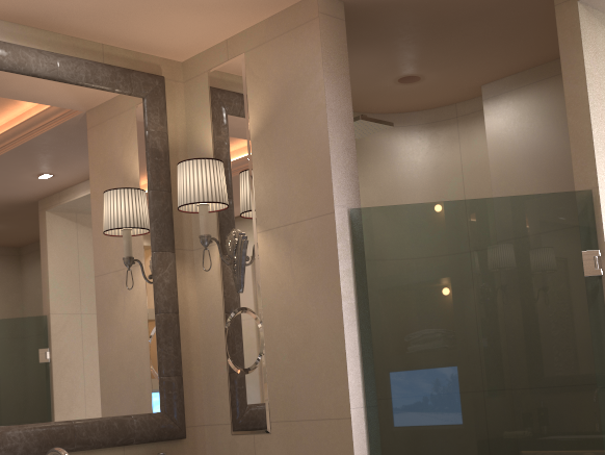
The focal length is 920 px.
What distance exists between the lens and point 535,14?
3.32 metres

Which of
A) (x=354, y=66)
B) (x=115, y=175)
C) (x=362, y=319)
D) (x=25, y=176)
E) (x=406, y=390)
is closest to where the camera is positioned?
(x=25, y=176)

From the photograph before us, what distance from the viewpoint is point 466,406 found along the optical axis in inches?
240

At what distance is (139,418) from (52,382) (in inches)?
13.2

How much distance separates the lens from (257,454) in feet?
10.1

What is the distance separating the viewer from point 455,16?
3.29 meters

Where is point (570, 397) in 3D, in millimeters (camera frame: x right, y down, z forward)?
(1775, 1122, 5998)

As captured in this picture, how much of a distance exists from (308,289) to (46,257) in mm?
848

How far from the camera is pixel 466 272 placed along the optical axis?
254 inches

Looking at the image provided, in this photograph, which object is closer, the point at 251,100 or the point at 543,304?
the point at 251,100

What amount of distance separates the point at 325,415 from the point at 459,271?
148 inches

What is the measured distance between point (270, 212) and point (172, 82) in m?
0.73

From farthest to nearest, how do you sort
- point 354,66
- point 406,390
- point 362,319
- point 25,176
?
point 406,390 → point 362,319 → point 354,66 → point 25,176

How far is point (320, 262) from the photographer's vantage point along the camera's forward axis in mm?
2927

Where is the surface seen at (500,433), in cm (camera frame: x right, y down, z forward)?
(132, 137, 603)

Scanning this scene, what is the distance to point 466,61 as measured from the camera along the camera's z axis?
3.76 metres

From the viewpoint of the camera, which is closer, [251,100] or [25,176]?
[25,176]

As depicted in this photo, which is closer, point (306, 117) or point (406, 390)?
point (306, 117)

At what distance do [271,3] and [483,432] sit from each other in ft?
12.6

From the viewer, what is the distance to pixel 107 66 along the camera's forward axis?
3.28 metres

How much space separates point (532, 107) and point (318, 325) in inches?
61.1

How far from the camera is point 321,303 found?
9.55ft

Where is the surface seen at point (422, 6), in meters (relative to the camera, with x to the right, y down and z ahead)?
(0.41, -0.75, 3.19)
